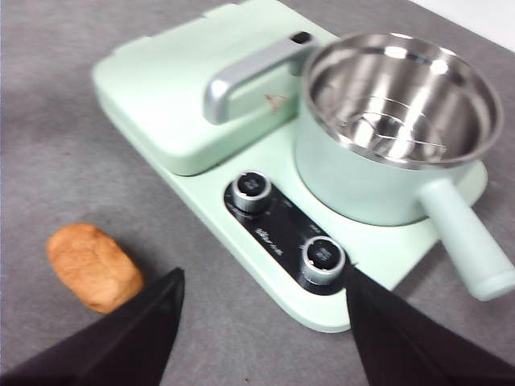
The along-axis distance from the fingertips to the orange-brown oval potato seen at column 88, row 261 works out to 16 cm.
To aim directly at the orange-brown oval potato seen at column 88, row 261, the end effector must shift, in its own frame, down.
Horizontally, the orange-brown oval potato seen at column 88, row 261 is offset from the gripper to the left.
